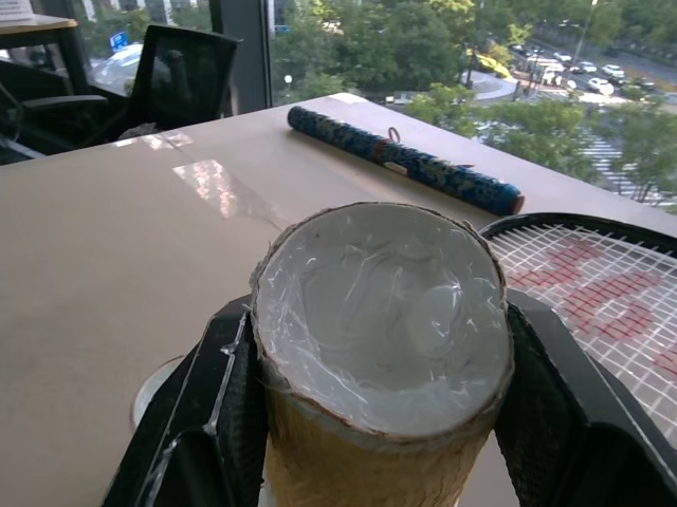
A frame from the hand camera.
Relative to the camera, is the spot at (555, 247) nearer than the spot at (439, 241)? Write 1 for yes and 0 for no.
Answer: 0
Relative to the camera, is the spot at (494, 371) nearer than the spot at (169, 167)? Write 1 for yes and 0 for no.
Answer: 1
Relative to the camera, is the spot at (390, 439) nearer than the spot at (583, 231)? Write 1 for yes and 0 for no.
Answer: 1
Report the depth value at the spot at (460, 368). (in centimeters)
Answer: 7.1
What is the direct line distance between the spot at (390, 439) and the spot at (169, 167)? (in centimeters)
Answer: 54.6
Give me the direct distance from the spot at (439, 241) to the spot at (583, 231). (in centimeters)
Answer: 36.3
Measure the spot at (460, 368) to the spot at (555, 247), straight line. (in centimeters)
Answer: 34.0
